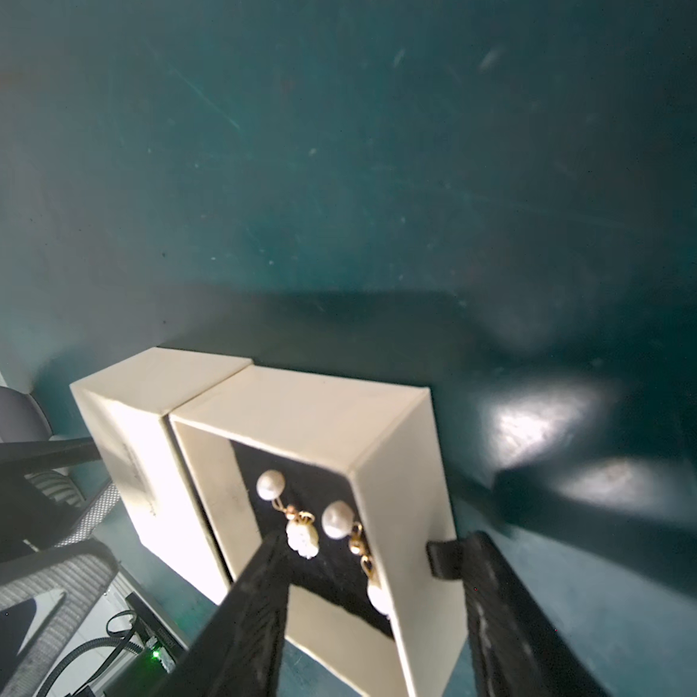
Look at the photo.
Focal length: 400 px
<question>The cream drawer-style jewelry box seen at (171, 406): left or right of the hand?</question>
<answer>left</answer>
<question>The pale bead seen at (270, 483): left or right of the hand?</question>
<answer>left</answer>
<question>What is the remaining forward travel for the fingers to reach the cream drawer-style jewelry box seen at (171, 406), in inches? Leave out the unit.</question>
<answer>1.6</answer>
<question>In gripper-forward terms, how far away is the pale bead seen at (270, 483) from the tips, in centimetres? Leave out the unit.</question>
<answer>2.9</answer>
